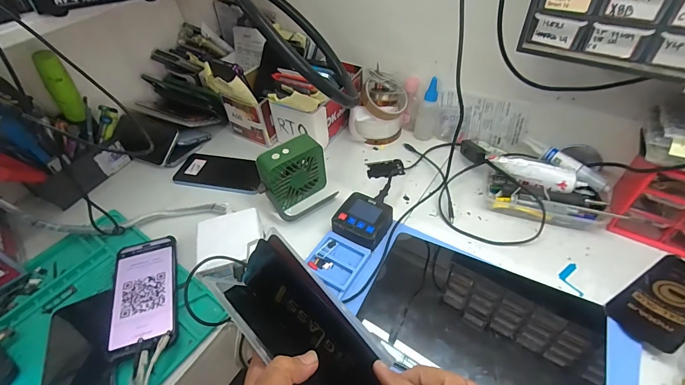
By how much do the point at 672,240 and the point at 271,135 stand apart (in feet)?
2.095

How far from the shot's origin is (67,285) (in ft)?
1.556

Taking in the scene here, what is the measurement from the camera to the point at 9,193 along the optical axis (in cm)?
59.6

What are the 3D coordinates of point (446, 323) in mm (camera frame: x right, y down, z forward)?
(241, 306, 806)

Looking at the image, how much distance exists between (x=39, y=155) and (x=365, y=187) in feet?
1.691

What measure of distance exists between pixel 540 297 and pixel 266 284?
20.85 inches

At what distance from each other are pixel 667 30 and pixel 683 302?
1.013 ft

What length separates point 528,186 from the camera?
0.506m

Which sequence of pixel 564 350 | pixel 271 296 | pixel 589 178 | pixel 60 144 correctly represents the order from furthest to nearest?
pixel 564 350 > pixel 60 144 > pixel 589 178 > pixel 271 296

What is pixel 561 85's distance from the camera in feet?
1.641

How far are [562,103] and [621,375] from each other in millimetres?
361

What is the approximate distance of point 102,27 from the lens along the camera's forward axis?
1.843ft

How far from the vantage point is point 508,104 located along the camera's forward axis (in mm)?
562

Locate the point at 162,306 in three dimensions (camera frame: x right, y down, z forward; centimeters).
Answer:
(-22.5, 14.2, 43.2)

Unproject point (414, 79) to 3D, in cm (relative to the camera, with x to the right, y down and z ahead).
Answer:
(12.8, -20.2, 61.8)

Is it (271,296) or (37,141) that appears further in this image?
(37,141)

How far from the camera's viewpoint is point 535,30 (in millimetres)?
379

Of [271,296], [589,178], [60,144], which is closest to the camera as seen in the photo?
[271,296]

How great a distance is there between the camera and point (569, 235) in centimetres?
49.2

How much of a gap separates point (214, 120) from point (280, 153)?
25.2 centimetres

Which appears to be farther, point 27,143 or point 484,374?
point 27,143

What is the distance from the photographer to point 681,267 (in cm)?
44.8

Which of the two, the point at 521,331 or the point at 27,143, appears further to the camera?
the point at 521,331
